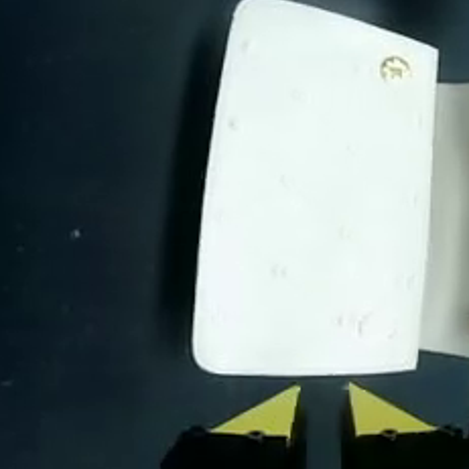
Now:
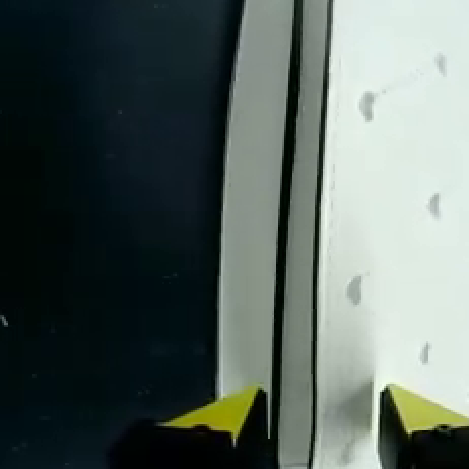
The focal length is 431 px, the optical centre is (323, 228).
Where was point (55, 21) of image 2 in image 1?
[122, 78]
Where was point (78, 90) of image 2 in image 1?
[132, 118]
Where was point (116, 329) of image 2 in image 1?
[136, 249]
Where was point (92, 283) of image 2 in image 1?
[128, 221]
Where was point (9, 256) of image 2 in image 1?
[87, 199]
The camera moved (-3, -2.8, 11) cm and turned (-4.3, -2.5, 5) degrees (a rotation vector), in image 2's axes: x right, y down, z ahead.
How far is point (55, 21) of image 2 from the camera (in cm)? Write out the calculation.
Match in image 1: (122, 78)
Lens distortion: too large to triangulate
Depth ≈ 10.0 cm
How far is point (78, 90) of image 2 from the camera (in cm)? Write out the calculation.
Match in image 1: (132, 118)
Lens distortion: too large to triangulate
Depth ≈ 10.8 cm
